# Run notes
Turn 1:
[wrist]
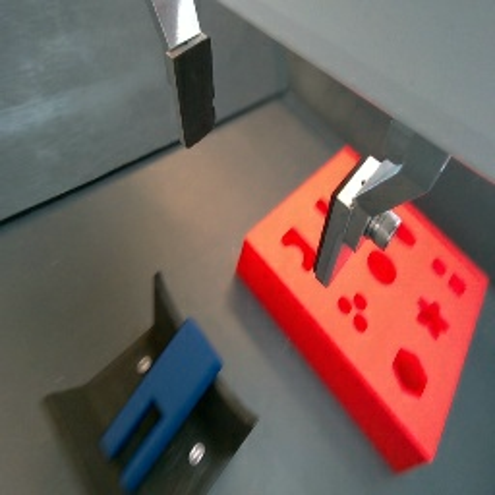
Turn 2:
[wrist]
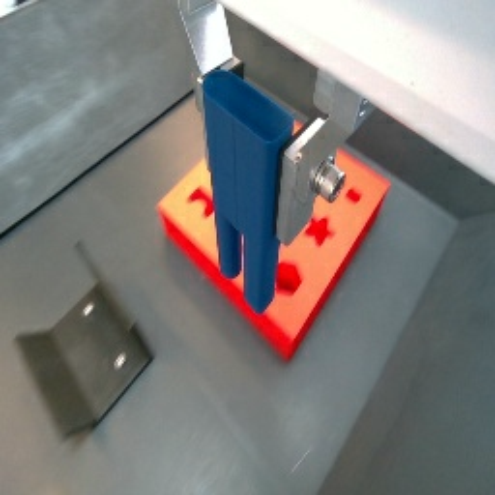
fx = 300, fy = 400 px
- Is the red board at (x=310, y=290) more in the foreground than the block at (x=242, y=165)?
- No
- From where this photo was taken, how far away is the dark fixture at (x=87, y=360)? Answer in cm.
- Depth: 36.4 centimetres.
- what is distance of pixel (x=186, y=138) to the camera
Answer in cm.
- Pixel (x=186, y=138) sits about 55.2 centimetres away.
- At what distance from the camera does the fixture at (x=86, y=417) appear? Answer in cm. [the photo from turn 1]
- It's 24.1 centimetres away.
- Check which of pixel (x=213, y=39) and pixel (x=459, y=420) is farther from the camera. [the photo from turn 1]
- Pixel (x=213, y=39) is the more distant one.
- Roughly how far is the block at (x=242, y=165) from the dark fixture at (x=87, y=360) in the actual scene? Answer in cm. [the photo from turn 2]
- That's roughly 33.4 centimetres.
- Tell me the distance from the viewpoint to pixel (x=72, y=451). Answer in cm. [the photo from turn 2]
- Depth: 32.6 centimetres.
